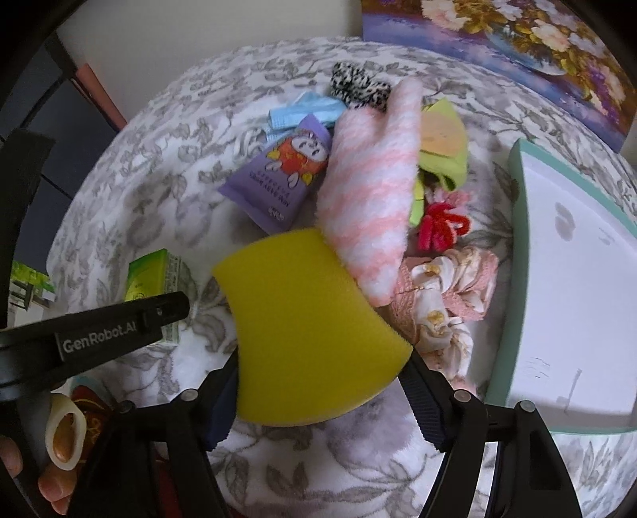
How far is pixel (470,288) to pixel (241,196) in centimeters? The distance is about 16.7 centimetres.
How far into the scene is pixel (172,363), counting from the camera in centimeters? Pixel (172,363) sits about 16.3 centimetres away.
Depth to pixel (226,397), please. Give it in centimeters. It's about 7.8 centimetres away.
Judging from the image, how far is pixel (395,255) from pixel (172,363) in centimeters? Around 18.0 centimetres, point to point.
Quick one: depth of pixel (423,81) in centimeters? It's roughly 21.1 centimetres from the lens.
